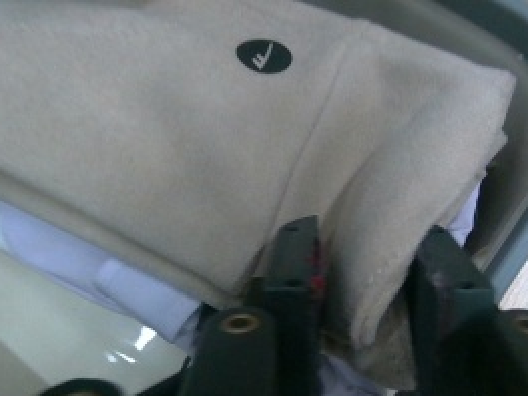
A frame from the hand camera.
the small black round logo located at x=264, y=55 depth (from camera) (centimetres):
11.6
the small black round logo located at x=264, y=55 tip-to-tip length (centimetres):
1.5
